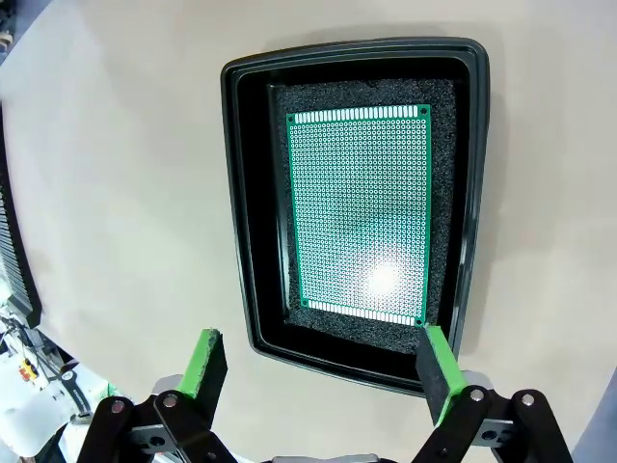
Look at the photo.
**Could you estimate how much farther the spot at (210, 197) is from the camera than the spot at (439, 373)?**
Around 144 millimetres

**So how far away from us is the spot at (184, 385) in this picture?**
Around 102 millimetres

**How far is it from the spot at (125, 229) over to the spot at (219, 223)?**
Around 132 millimetres

